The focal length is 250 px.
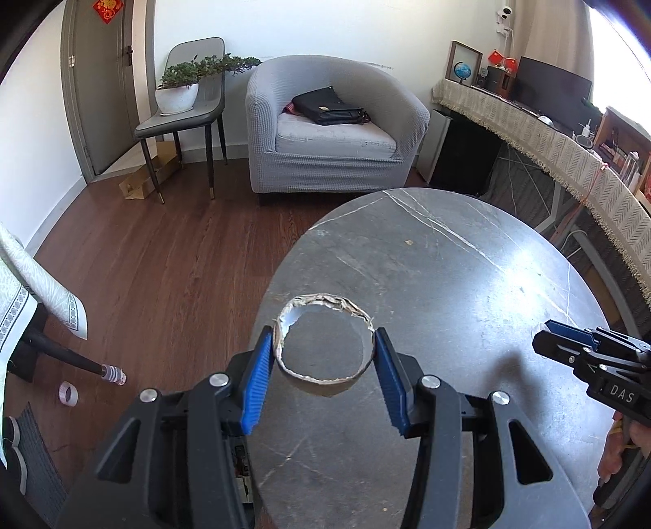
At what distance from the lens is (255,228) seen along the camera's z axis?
3.257 ft

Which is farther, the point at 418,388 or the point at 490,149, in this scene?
the point at 490,149

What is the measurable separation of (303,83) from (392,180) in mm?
689

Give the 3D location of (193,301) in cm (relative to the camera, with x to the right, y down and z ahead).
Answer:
(-42.7, 10.3, 74.1)

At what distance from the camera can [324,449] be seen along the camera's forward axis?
0.112 meters

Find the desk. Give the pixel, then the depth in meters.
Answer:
[468, 293], 0.197 meters

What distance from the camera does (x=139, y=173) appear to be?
1.131 m

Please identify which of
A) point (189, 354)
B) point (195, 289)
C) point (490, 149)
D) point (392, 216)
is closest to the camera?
point (392, 216)

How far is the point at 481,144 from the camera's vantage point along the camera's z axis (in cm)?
115.7

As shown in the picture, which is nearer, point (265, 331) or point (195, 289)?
point (265, 331)

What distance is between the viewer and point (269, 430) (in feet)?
0.382

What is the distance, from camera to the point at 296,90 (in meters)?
1.012

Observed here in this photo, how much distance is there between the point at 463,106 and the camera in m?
0.991

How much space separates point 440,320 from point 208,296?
75.3 cm

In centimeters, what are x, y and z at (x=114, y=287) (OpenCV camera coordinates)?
(-81.9, 6.7, 72.4)

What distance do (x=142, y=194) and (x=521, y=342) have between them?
1.582m

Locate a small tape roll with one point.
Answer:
(68, 394)

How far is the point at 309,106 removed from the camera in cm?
95.9

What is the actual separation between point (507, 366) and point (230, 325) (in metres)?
0.708

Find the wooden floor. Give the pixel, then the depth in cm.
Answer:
[163,277], 78.5 cm

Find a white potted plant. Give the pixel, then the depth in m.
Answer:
[179, 92], 0.758 m

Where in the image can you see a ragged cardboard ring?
(326, 348)
